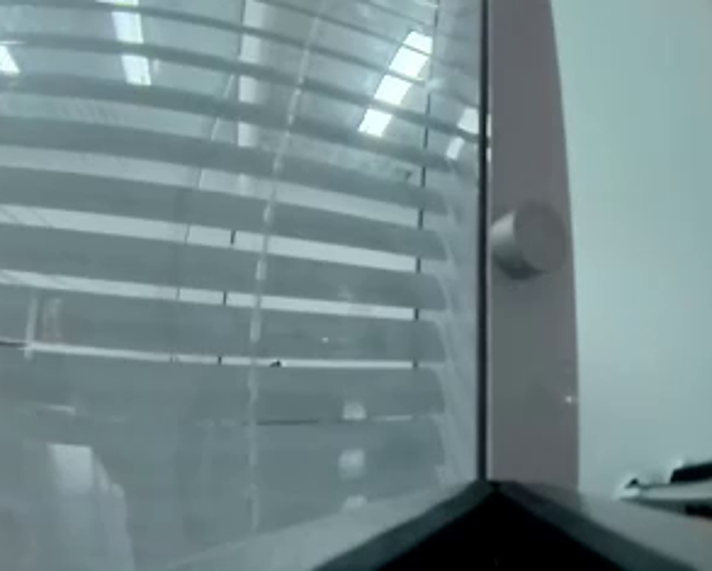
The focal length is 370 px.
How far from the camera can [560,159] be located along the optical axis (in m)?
0.14

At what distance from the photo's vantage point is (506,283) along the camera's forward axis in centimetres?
13.0

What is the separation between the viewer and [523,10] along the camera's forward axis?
0.15m

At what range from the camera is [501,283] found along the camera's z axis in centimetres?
13.0

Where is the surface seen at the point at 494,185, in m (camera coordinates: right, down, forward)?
(0.053, -0.041, 0.136)

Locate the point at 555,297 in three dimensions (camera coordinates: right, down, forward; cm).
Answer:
(7.7, 0.4, 12.8)

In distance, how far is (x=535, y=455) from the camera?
0.384 ft

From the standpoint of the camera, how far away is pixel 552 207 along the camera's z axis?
0.13 meters

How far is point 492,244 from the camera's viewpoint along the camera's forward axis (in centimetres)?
13.0

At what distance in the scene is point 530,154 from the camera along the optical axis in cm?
13.8

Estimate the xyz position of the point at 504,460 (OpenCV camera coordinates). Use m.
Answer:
(0.051, 0.065, 0.117)

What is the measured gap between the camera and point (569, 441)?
0.387ft
